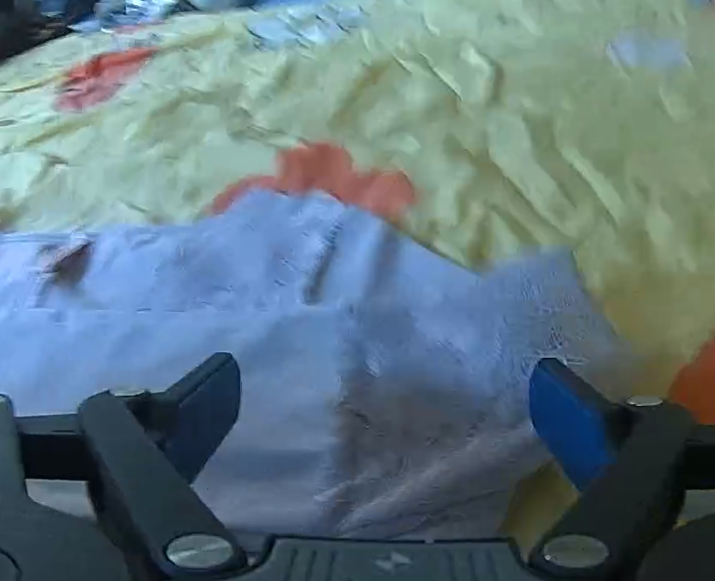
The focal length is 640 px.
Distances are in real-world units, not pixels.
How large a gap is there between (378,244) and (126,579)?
0.203m

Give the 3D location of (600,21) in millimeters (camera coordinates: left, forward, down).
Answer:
(-191, 445, -209)

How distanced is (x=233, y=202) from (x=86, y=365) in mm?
116

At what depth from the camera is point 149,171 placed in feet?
1.123

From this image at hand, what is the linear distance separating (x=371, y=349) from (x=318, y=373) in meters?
0.018

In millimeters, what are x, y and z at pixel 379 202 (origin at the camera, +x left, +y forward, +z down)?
(-10, 285, -40)

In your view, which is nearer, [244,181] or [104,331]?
[104,331]

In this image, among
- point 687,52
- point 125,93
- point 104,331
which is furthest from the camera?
point 125,93

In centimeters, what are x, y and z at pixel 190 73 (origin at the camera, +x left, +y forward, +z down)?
(13.4, 47.5, -16.9)

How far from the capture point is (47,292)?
263mm

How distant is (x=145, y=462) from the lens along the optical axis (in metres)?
0.076

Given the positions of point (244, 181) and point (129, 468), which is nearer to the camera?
point (129, 468)

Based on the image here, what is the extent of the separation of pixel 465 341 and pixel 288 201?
0.131 metres

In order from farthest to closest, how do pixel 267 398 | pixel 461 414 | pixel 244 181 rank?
pixel 244 181 > pixel 267 398 > pixel 461 414

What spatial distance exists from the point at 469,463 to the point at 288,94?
0.312 metres

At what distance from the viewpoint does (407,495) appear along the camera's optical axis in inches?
6.10

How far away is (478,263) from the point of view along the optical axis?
243 mm

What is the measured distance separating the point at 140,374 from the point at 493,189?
16.9 centimetres

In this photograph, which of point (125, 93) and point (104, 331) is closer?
point (104, 331)

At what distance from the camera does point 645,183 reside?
0.886ft

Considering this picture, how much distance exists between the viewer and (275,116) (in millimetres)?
380

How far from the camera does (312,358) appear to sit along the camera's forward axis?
0.204m

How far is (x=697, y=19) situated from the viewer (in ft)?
1.426
